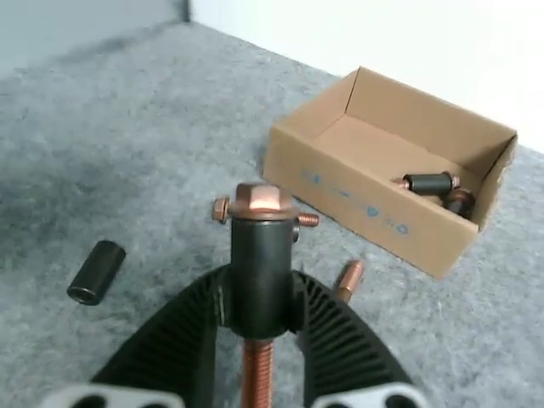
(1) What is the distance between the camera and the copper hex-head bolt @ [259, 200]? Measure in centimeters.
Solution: 10.4 cm.
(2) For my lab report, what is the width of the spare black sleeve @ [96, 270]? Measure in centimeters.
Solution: 1.8 cm.
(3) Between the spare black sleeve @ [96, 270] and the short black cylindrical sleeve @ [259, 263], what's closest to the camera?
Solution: The short black cylindrical sleeve.
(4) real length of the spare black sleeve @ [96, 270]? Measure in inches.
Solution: 1.5 in.
